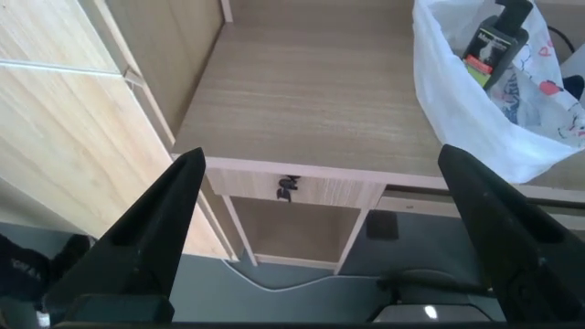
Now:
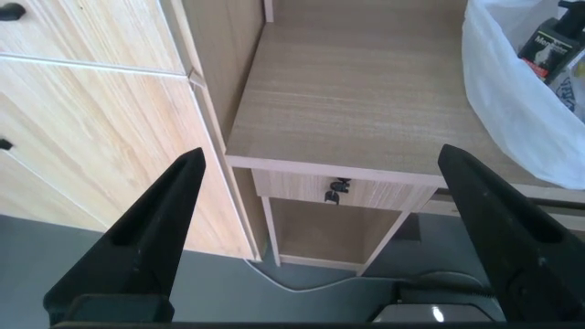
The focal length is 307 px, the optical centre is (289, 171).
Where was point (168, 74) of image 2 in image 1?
[103, 73]
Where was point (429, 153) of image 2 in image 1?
[376, 150]
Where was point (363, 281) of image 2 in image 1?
[341, 280]
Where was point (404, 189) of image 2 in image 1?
[354, 186]
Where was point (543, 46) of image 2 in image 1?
[485, 42]
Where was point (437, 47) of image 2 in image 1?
[393, 46]
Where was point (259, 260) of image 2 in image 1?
[235, 259]
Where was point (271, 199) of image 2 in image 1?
[233, 198]
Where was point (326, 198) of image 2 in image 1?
[278, 196]
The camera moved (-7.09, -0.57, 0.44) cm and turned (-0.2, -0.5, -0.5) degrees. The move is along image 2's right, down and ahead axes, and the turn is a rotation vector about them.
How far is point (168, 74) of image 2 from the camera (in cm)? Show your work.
Same point in image 1: (103, 73)
Lens distortion: small
Corrected for the turn = (103, 73) rotated by (0.2, 0.5, 0.5) degrees = (107, 71)
Disparity in x = 107 - 168 = -61 px
Pixels from centre = 107 - 289 = -182 px
Depth = (focal length * move right - pixels from centre * move ahead) / disparity = (307 * (-7.09) - (-182) * 0.44) / (-61) = (-2176.63 - (-80.08)) / (-61) = -2096.55 / (-61) = 34.4 cm
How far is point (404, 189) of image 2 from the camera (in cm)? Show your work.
Same point in image 1: (354, 186)
Lens distortion: small
Corrected for the turn = (354, 186) rotated by (0.2, 0.5, 0.5) degrees = (357, 186)
Disparity in x = 357 - 404 = -47 px
Pixels from centre = 357 - 289 = 68 px
Depth = (focal length * move right - pixels from centre * move ahead) / disparity = (307 * (-7.09) - 68 * 0.44) / (-47) = (-2176.63 - 29.92) / (-47) = -2206.55 / (-47) = 46.9 cm
